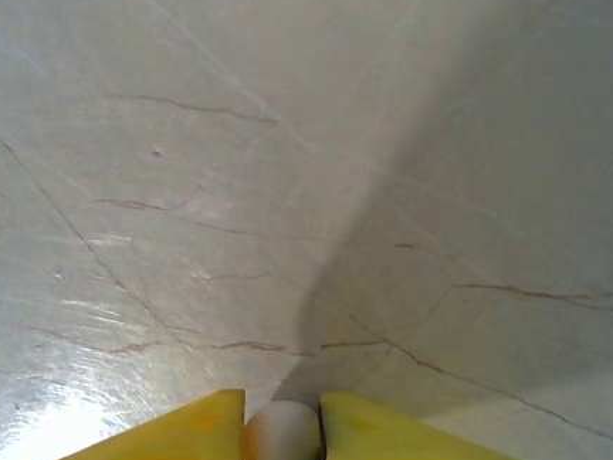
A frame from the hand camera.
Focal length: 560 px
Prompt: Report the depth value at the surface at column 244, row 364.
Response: 9.4 cm

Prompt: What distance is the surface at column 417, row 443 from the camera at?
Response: 7.3 cm

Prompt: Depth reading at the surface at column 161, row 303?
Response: 9.2 cm

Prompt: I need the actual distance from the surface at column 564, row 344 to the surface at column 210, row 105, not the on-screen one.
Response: 5.5 cm

